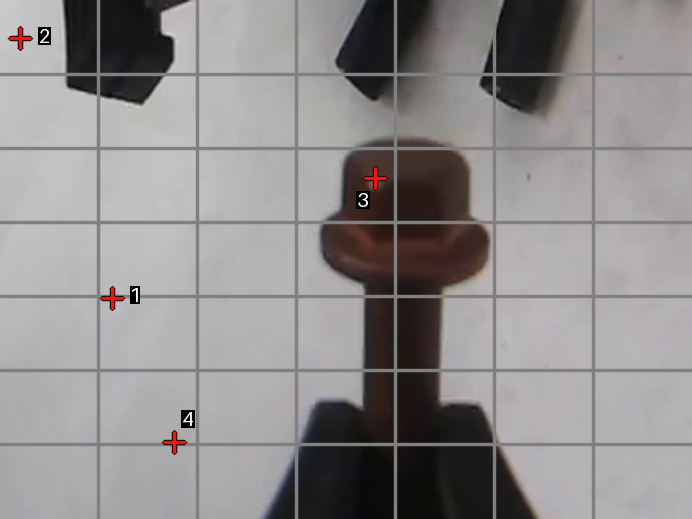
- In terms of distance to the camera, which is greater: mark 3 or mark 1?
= mark 1
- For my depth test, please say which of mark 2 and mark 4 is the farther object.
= mark 2
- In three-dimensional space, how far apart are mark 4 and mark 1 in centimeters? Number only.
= 5.9
